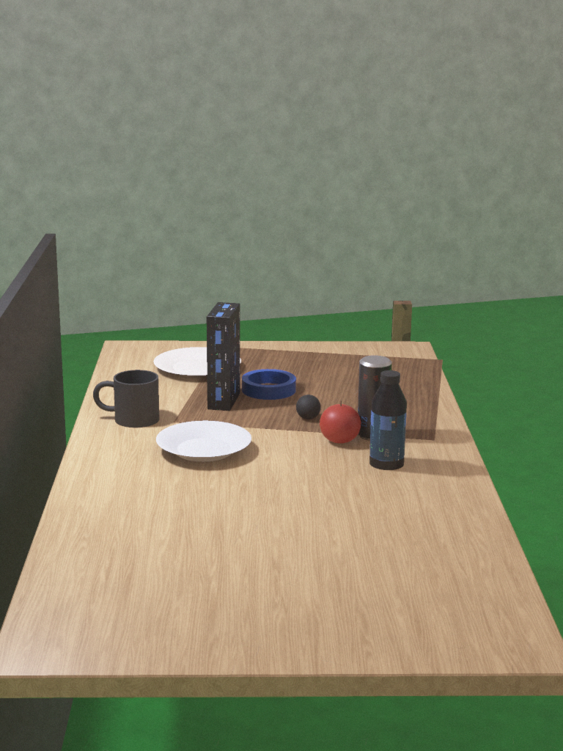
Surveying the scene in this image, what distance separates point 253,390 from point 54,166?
3.036 metres

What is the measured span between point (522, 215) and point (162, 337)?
178.3 cm

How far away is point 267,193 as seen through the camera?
5304 millimetres

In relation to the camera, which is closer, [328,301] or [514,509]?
[514,509]

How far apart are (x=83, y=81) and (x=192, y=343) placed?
271.3cm

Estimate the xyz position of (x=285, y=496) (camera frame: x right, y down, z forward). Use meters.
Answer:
(0.006, 0.180, 1.836)

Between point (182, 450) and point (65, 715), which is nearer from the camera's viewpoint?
point (182, 450)

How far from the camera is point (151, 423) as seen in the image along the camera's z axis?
2.097 meters

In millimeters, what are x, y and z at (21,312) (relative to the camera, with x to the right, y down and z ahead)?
(-442, -108, 2104)

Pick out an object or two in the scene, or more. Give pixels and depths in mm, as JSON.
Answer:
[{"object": "box", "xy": [223, 356], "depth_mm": 2133}]

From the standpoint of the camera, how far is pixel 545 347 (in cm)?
514.0

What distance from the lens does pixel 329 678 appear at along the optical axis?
4.572 ft

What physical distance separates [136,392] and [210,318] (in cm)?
18.0

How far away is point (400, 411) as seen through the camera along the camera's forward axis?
6.248ft

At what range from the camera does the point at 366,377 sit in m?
2.008

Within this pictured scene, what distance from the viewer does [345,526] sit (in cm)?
174.4

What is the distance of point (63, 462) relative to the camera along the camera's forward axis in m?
1.947
